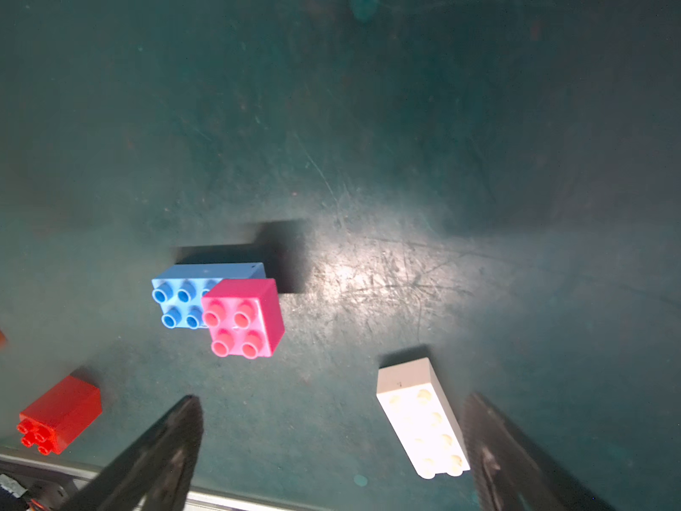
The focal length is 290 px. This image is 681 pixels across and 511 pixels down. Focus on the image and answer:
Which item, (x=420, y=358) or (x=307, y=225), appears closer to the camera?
(x=307, y=225)

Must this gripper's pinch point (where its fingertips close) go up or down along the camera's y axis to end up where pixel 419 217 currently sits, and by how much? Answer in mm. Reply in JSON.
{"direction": "up", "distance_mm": 67}

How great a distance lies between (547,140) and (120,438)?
1.328 feet

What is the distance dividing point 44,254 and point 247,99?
0.656ft

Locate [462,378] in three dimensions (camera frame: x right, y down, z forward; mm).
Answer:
(72, 68, 176)

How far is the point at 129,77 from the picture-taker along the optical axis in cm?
14.2

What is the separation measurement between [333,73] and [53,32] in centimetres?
15.3

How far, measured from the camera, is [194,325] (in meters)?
0.166

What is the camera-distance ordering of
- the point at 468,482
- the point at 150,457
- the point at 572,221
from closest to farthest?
the point at 150,457
the point at 572,221
the point at 468,482

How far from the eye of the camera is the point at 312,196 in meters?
0.150

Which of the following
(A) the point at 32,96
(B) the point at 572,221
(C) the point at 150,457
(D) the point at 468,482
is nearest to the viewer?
(C) the point at 150,457

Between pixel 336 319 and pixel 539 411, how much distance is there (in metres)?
0.128

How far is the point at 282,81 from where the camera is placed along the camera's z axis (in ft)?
0.432

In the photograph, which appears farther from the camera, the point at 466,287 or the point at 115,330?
the point at 115,330

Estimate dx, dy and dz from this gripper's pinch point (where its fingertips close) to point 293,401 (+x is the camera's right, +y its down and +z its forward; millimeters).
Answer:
(-29, 50, 114)

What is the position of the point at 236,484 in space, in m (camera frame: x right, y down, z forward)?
(-0.098, 0.201, 0.265)

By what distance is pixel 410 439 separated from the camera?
17.3 centimetres

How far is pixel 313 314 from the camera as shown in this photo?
0.178 m

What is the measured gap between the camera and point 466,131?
128 mm

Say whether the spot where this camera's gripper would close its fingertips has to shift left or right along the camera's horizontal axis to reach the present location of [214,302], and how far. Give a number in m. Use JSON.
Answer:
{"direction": "left", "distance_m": 0.056}

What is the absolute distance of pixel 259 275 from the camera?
0.165m

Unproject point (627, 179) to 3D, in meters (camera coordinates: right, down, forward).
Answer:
(0.117, -0.029, 0.125)

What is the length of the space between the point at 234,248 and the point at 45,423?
22.0 centimetres

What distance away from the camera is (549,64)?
115mm

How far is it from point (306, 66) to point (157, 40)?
0.253 feet

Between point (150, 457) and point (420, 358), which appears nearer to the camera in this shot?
point (150, 457)

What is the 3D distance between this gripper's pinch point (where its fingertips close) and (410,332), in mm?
88
